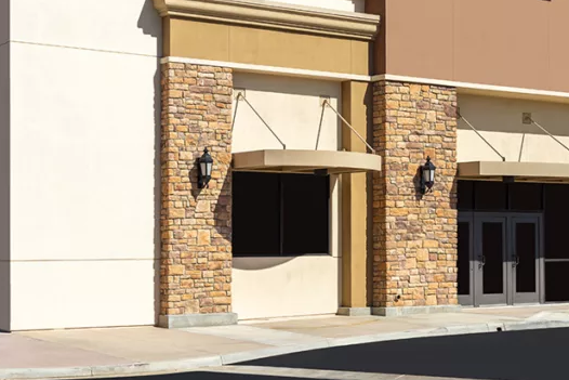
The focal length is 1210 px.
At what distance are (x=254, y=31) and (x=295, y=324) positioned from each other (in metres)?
5.79

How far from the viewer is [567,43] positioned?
92.7 feet

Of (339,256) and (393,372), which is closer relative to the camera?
(393,372)

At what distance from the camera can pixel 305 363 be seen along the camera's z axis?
17.4 meters

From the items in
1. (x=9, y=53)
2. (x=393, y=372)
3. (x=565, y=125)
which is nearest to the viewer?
(x=393, y=372)

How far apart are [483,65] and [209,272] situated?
8124mm

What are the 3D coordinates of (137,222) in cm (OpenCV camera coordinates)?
(-274, 60, 2289)

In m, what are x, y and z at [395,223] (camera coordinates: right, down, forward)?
(2.32, 0.70, 25.20)

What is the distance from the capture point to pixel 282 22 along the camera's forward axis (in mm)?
24111

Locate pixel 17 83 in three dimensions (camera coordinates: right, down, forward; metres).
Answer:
(-4.76, -1.90, 21.79)

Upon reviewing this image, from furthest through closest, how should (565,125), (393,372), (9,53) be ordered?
(565,125) > (9,53) > (393,372)

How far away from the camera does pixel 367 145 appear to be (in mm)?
25242

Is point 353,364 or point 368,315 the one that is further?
point 368,315

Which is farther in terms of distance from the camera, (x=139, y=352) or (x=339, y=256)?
(x=339, y=256)

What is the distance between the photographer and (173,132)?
2288 centimetres

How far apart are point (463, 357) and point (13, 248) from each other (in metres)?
8.49

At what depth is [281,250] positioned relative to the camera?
24853 millimetres

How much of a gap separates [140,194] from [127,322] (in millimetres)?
2379

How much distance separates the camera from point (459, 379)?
15.3 meters

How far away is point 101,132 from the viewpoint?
74.2 feet

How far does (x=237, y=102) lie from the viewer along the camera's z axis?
79.3 ft

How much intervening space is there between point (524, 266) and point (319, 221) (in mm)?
6227

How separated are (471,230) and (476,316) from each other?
11.7ft
